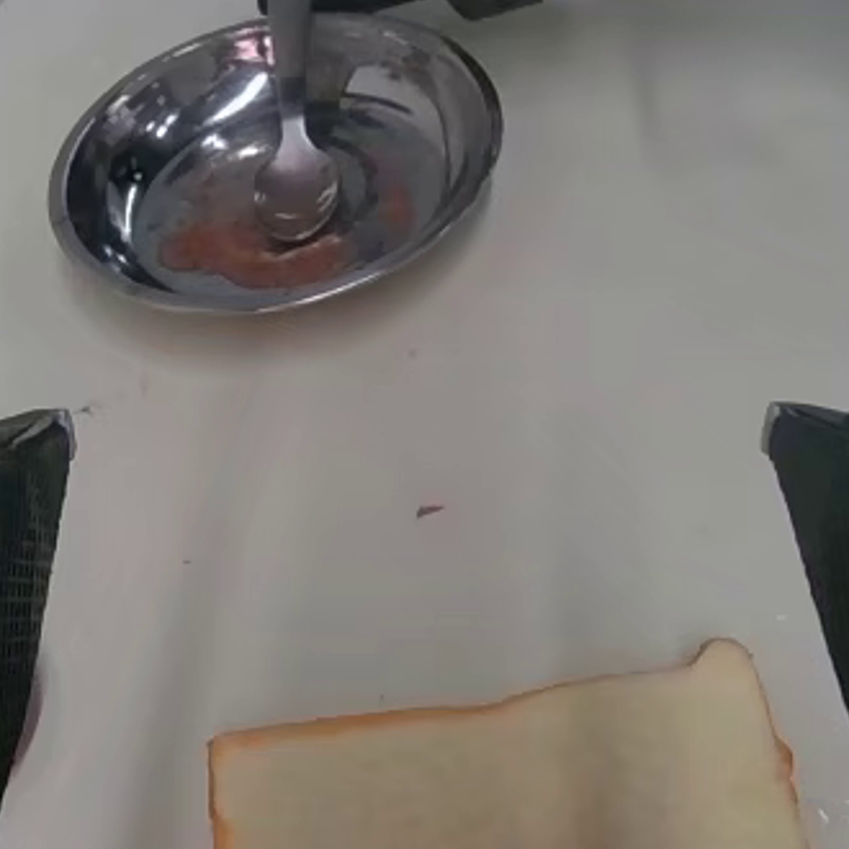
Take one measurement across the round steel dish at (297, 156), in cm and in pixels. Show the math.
Actual span ≈ 13.8 cm
Edges: (56, 237), (493, 91)
Apparent span = √((493 - 56)² + (237 - 91)²) = 461 px
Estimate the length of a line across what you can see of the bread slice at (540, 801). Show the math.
Actual span ≈ 11.0 cm
Edges: (212, 801), (796, 801)
Apparent span = 796 - 212 = 584 px
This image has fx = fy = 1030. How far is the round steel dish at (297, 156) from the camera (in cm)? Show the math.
Distance from the camera = focal length · actual span / apparent span = 1030 · 13.8 / 461 = 30.8 cm
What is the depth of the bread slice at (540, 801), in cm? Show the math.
Distance from the camera = focal length · actual span / apparent span = 1030 · 11.0 / 584 = 19.4 cm
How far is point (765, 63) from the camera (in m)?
0.336
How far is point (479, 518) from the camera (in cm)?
24.6
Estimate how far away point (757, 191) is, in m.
0.300
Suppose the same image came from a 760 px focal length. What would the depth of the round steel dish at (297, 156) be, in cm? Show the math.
Distance from the camera = focal length · actual span / apparent span = 760 · 13.8 / 461 = 22.8 cm
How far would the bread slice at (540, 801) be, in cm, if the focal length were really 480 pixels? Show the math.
Distance from the camera = focal length · actual span / apparent span = 480 · 11.0 / 584 = 9.0 cm
